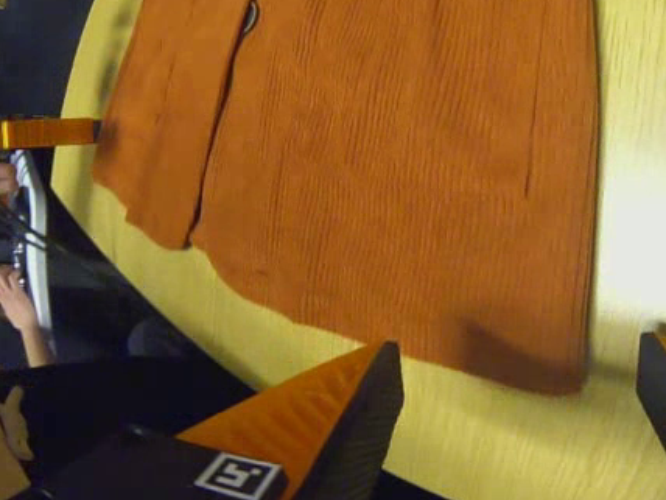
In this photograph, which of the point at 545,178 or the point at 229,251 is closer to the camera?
the point at 545,178

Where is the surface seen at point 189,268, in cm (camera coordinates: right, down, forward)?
(-10.1, 1.9, 34.0)

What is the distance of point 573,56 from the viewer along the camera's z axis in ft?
0.452

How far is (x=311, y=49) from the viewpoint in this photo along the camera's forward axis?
0.755 feet

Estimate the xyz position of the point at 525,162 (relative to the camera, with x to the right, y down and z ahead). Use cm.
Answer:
(6.3, -3.2, 15.4)

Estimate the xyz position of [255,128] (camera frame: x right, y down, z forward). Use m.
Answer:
(-0.044, -0.070, 0.261)

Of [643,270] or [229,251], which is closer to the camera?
[643,270]

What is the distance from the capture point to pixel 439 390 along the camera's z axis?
0.194 metres

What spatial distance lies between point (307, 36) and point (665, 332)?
218mm

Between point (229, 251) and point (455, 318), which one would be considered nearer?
point (455, 318)

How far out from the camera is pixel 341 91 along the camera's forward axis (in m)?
0.213

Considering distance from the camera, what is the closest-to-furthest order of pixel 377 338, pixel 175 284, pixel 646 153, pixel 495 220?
pixel 646 153, pixel 495 220, pixel 377 338, pixel 175 284

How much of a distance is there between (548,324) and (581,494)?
83 millimetres

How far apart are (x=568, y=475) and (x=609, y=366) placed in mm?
56

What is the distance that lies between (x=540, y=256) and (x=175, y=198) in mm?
258

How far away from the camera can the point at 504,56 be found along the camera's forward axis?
0.157 m

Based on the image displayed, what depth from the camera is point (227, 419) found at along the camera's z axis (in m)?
0.117

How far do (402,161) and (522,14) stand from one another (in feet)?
0.256

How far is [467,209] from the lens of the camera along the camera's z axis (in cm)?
17.1

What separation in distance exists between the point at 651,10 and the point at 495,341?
143 mm

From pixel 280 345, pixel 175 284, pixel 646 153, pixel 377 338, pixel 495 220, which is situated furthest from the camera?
pixel 175 284

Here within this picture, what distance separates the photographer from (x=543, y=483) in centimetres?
16.5

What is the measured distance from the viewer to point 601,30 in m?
0.136
